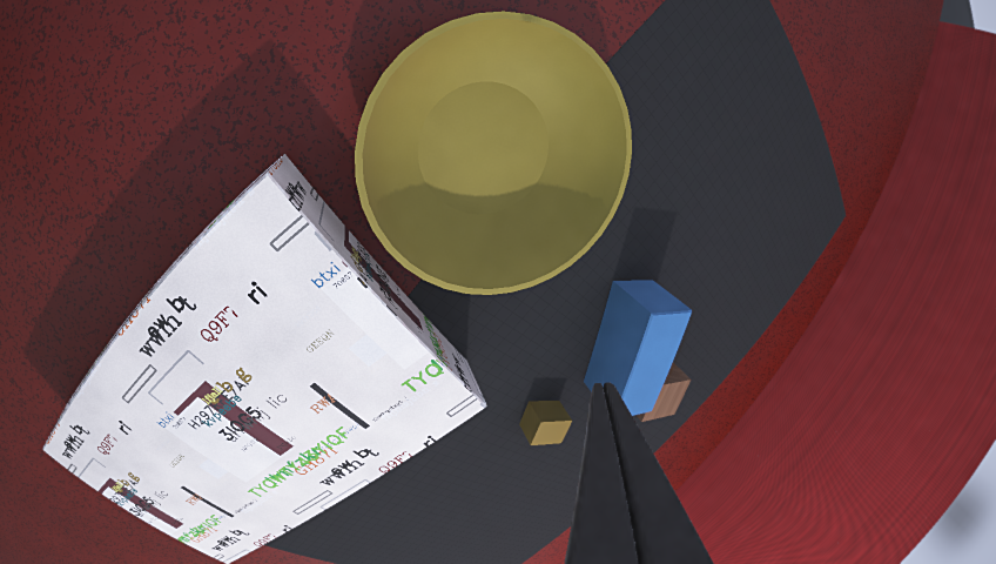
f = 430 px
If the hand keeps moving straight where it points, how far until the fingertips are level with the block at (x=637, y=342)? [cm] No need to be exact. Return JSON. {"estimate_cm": 10}
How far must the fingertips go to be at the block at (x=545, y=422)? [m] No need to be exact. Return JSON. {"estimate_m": 0.16}
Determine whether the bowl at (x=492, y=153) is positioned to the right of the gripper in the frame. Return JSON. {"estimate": false}
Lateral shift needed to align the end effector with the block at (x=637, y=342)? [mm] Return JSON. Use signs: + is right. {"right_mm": 49}
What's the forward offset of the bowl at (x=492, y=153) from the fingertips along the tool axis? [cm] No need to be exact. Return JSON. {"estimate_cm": 11}
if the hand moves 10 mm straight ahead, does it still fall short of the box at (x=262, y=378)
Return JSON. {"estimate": true}
